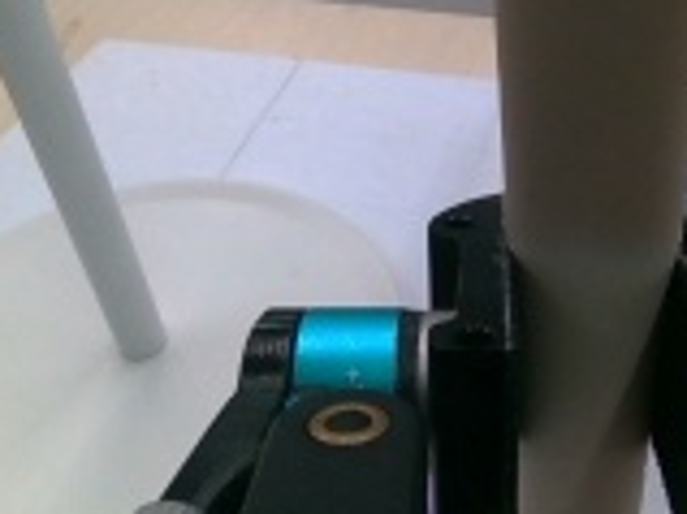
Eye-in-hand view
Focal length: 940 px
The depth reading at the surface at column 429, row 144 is 48.9 centimetres.
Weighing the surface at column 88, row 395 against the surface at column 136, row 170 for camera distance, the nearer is the surface at column 88, row 395.
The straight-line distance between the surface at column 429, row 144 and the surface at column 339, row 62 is 9.8 centimetres.
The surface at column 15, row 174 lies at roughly 50.2 centimetres from the camera.
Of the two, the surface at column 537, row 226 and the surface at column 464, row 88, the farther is the surface at column 464, row 88.
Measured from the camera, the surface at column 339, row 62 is 55.5 centimetres away.
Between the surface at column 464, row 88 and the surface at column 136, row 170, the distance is 18.2 centimetres.
